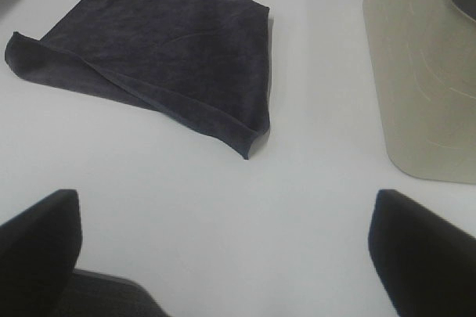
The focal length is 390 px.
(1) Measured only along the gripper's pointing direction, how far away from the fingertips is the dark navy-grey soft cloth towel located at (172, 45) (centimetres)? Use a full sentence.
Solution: Depth-wise, along the approach, the dark navy-grey soft cloth towel located at (172, 45) lies in front of the fingers by 42.2 cm.
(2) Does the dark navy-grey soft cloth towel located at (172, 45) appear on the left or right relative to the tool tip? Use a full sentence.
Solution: To bring the tool in line with the dark navy-grey soft cloth towel located at (172, 45), nudge it left.
